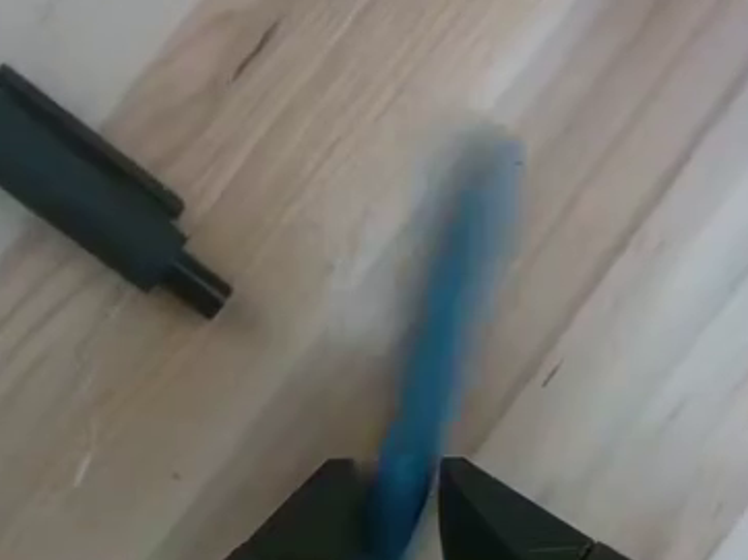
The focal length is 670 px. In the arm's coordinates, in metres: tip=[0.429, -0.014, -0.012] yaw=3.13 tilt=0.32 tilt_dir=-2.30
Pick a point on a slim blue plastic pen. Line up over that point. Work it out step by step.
Slim blue plastic pen: pixel (437, 346)
Spot straight below the gripper: (393, 475)
Error right in the picture ≈ 0.008 m
Error up in the picture ≈ 0.021 m
Picture right, in the arm's axes = (cos(yaw), sin(yaw)) = (cos(3.13), sin(3.13)) = (-1.000, 0.012)
Picture up, in the arm's axes = (-sin(yaw), cos(yaw)) = (-0.012, -1.000)
Move = error right · picture right + error up · picture up = 0.008 · (-1.000, 0.012) + 0.021 · (-0.012, -1.000) = (-0.008, -0.021) m
New position = tip + move = (0.429, -0.014) + (-0.008, -0.021) = (0.421, -0.035) m
Length of the move = √((-0.008)² + (-0.021)²) = 0.022 m
Lined up already (within 0.02 m)? 0.022 ≥ 0.02, so no
